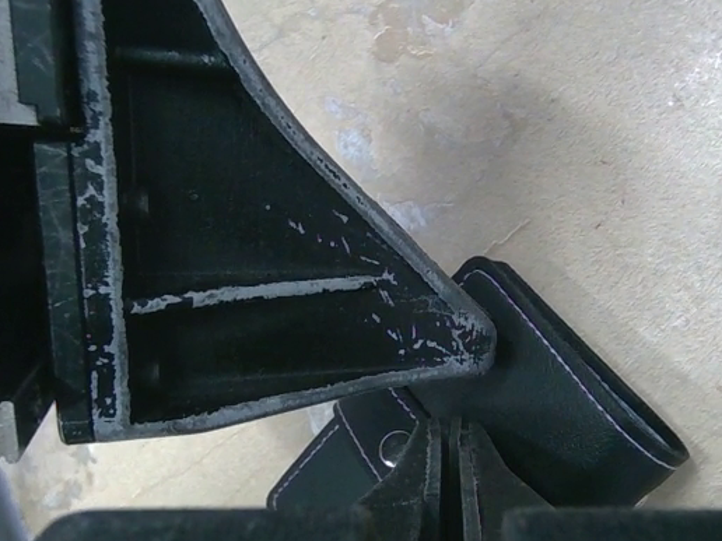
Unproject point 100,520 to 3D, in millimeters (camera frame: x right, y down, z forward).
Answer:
(-15, 14, 36)

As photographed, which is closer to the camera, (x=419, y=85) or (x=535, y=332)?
(x=535, y=332)

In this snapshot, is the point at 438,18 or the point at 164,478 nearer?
the point at 438,18

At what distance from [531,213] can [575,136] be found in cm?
2.5

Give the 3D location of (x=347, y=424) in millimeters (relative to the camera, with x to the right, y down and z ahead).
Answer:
(-3, 43, 172)

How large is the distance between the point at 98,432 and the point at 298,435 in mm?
118

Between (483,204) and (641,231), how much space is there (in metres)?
0.05

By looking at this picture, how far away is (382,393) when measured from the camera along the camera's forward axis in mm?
166

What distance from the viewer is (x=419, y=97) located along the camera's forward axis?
20.5 centimetres

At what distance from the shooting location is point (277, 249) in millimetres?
124

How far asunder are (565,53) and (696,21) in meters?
0.04

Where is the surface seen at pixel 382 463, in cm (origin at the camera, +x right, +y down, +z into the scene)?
(0.6, 5.1, 15.8)

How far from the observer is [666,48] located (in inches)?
5.99

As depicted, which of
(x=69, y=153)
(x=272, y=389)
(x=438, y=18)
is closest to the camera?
(x=69, y=153)

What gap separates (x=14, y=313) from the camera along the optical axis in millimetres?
103

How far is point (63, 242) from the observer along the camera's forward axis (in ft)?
0.33

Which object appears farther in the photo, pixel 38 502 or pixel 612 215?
pixel 38 502

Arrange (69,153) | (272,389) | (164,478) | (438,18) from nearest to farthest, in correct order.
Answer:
1. (69,153)
2. (272,389)
3. (438,18)
4. (164,478)

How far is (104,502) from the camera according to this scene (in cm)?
29.1

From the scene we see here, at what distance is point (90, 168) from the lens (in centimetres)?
10.0

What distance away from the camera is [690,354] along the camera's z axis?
137 millimetres

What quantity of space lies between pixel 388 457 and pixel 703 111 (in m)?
0.12

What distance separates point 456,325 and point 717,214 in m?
0.07
